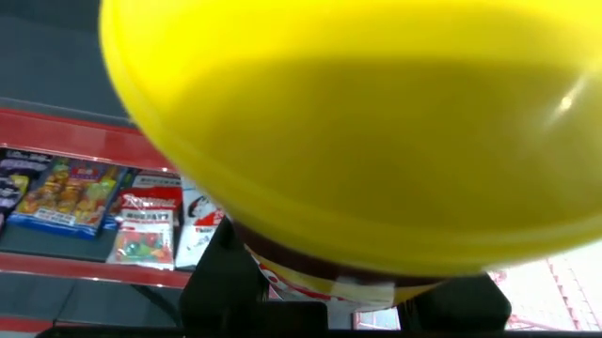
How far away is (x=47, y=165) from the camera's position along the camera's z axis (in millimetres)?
676

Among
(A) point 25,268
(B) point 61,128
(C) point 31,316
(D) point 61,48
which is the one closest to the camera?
(B) point 61,128

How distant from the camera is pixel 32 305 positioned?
86.2 cm

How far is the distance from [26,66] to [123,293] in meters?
0.79

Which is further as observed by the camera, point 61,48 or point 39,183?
point 39,183

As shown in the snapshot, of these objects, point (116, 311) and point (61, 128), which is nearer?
point (61, 128)

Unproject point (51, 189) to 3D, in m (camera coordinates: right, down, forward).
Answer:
(-0.512, 0.037, 0.636)

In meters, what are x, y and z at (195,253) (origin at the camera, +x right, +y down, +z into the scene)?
(-0.218, 0.169, 0.633)

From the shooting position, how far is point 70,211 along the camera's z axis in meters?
0.62

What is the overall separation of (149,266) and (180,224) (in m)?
0.10

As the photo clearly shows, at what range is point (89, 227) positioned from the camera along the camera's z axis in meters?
0.61

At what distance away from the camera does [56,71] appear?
33.4 cm

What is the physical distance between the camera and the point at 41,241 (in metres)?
0.60

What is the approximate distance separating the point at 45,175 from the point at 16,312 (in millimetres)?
476

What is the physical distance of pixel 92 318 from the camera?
870mm

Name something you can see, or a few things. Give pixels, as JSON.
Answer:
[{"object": "yellow-lidded can", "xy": [357, 122]}]

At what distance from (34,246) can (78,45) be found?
1.445ft

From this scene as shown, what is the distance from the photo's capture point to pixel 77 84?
326 millimetres
